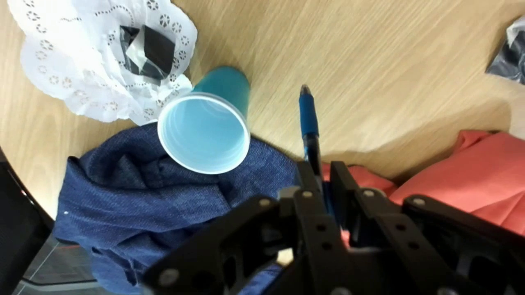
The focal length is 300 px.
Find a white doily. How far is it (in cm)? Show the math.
Pixel: (71, 54)
Edges: (21, 62), (189, 62)
Size in pixels = 189 - 21 = 168 px
Real size ≈ 21.9 cm
Depth = focal length × real size / size in pixels = 300 × 21.9 / 168 = 39.1 cm
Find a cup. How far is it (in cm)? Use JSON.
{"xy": [203, 130], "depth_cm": 37.8}
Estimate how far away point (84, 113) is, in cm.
40.7
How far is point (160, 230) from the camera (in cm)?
50.5
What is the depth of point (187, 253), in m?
0.092
